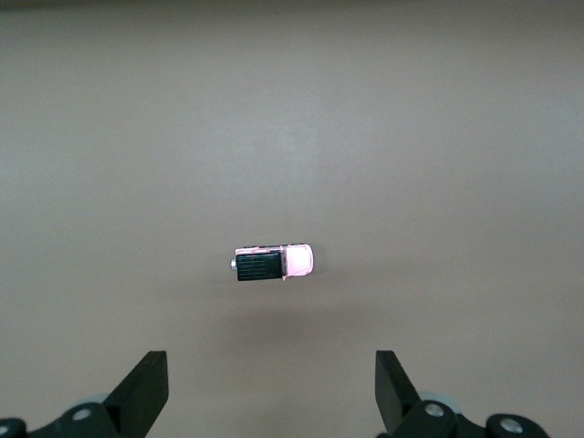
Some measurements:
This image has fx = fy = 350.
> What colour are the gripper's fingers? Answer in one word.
Black
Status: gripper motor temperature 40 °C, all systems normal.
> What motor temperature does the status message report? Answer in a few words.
40 °C
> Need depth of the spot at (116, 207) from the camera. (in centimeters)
59.3 cm
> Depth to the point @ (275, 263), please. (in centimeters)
56.2 cm
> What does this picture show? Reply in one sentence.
A small pink and black object, which looks like a toy vehicle, lies on a plain greyish surface, with two dark gripper fingers at the bottom edge.
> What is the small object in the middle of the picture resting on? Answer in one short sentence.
It is resting on a plain greyish surface.
